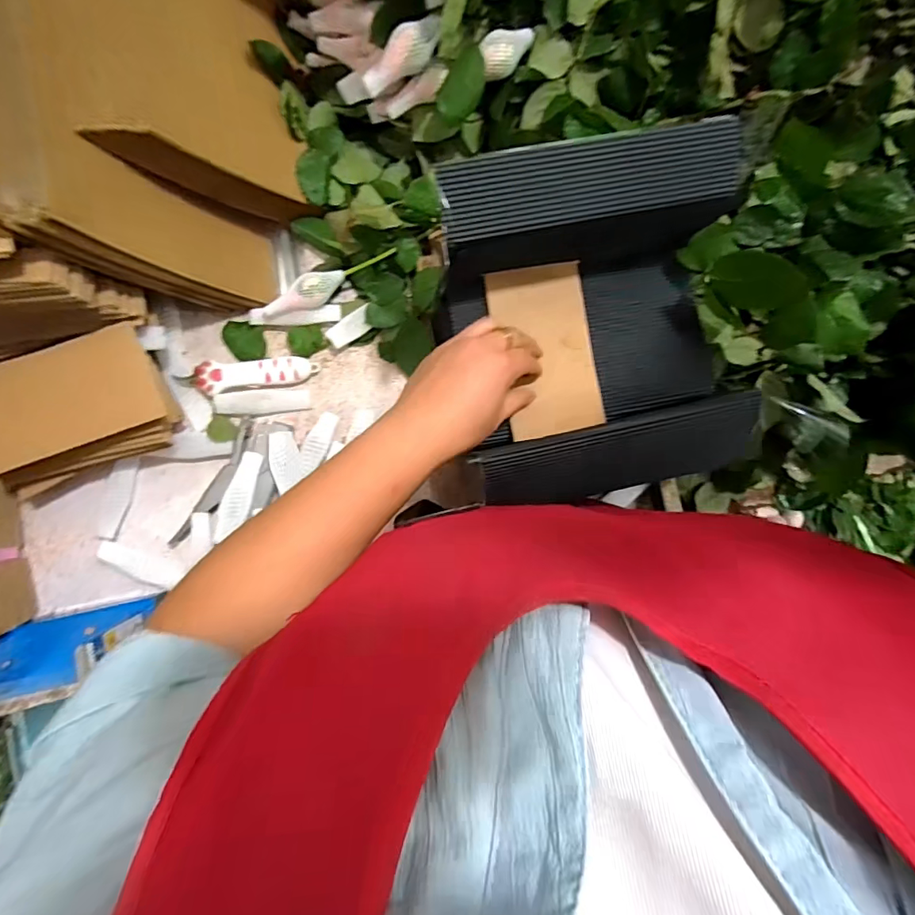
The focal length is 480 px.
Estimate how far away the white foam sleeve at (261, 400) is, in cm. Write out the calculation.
Opposite edges: (212, 406), (311, 400)
Real span across the line of sight ≈ 9.8 cm
Span in the image = sqrt((311 - 212)^2 + (406 - 400)^2) = 99 px
Distance from the camera = focal length * real span / span in the image = 480 * 9.8 / 99 = 47.5 cm
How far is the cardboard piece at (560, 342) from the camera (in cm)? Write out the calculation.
Opposite edges: (528, 268), (559, 434)
Real span across the line of sight ≈ 13.9 cm
Span in the image = sqrt((559 - 528)^2 + (434 - 268)^2) = 169 px
Distance from the camera = focal length * real span / span in the image = 480 * 13.9 / 169 = 39.5 cm
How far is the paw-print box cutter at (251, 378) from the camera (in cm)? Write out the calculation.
Opposite edges: (187, 377), (316, 369)
Real span across the line of sight ≈ 13.2 cm
Span in the image = sqrt((316 - 187)^2 + (377 - 369)^2) = 129 px
Distance from the camera = focal length * real span / span in the image = 480 * 13.2 / 129 = 49.1 cm
